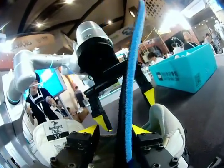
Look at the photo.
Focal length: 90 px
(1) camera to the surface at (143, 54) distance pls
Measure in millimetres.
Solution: 6209mm
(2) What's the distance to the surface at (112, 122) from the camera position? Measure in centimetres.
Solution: 39.6cm
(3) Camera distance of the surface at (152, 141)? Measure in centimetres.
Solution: 6.1cm
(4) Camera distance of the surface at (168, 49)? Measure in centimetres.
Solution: 486.1cm
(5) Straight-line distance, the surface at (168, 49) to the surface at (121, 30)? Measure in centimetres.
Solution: 371.8cm
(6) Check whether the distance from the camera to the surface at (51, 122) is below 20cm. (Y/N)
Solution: Y
